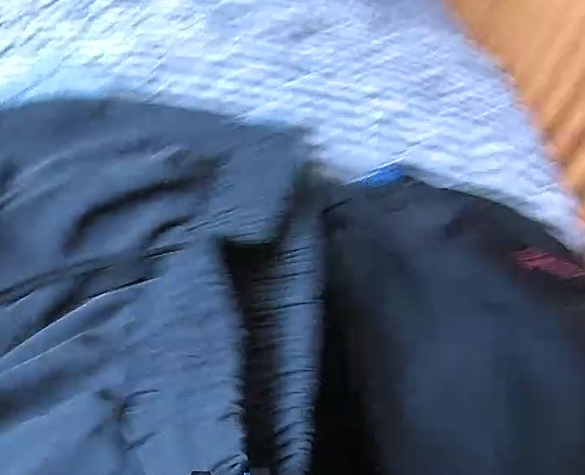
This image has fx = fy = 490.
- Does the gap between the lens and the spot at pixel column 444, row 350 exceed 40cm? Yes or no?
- no
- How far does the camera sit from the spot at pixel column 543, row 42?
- 57.2cm.
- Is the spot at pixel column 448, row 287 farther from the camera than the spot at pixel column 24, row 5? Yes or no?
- no
